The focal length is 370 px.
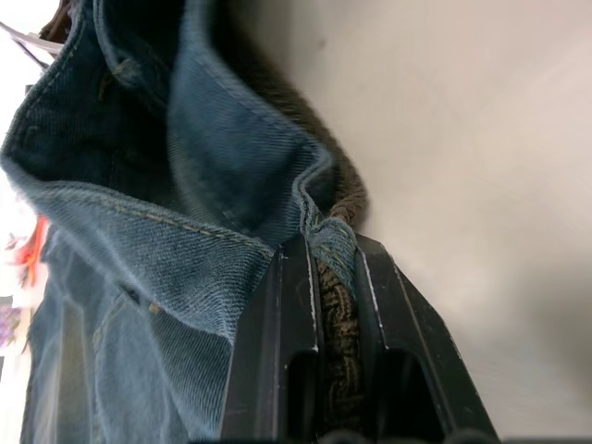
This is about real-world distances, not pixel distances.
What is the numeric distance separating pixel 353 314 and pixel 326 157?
51mm

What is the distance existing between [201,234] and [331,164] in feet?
0.13

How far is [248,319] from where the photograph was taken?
63 mm

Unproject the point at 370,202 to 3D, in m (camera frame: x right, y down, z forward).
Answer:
(0.021, -0.006, 0.107)

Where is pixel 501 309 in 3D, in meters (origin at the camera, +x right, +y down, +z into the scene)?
(0.047, 0.020, 0.083)

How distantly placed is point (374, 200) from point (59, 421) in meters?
0.31

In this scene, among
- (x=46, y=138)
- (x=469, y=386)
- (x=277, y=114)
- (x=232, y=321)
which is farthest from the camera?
(x=46, y=138)

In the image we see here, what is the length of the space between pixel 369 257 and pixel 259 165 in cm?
5.6

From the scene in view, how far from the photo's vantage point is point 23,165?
0.440 ft

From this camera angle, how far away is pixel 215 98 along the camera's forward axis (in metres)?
0.12

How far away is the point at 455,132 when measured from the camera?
0.305 feet

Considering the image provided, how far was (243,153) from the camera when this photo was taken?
0.12 meters

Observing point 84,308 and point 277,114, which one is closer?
point 277,114

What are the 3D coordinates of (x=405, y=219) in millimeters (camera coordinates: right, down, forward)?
(30, -1, 101)

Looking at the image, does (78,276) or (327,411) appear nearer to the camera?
(327,411)

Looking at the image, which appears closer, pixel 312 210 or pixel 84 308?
pixel 312 210

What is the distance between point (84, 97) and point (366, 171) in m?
0.12

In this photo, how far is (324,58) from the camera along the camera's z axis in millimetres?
126

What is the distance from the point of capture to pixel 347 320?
67mm

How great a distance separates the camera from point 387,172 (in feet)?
0.35

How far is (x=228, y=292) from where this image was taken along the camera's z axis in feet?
0.29

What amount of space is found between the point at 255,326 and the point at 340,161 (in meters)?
0.07

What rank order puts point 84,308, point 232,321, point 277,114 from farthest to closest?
1. point 84,308
2. point 277,114
3. point 232,321
